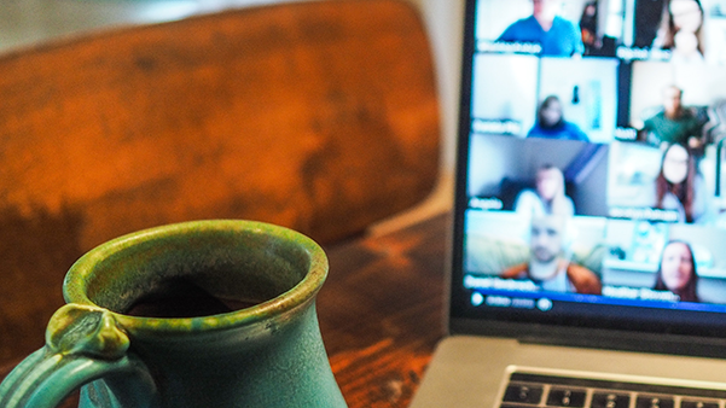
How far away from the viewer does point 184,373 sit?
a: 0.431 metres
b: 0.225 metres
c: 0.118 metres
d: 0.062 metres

a

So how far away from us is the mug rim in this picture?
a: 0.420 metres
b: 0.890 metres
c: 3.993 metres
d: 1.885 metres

a

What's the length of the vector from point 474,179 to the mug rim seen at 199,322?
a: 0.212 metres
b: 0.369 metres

a

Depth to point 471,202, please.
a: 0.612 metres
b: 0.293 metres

a

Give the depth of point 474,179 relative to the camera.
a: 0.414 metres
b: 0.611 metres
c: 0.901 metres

b

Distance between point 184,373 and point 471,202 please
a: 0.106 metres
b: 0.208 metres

b

